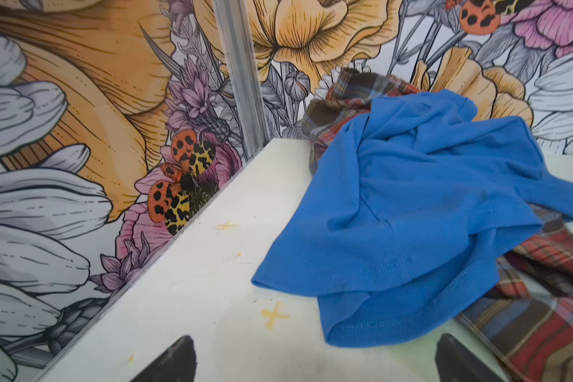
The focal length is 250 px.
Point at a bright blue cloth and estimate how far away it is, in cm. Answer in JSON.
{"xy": [411, 213], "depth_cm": 20.1}
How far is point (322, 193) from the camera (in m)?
0.271
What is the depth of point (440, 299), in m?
0.177
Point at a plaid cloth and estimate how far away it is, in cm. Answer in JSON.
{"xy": [569, 340], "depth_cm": 14.8}
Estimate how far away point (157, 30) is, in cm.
30.2
